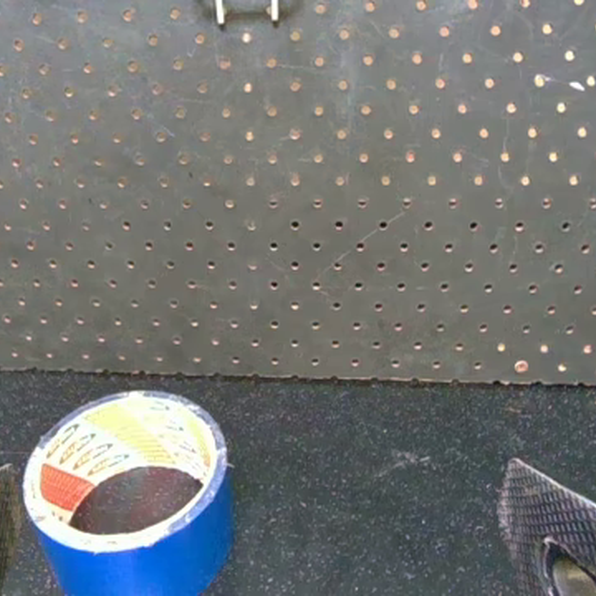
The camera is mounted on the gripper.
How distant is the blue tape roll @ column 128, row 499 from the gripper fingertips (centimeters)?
Distance is 20.6 centimeters.
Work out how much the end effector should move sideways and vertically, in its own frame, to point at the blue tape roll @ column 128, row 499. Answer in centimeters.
You'd move 7.1 centimeters to the left and 14.9 centimeters down.
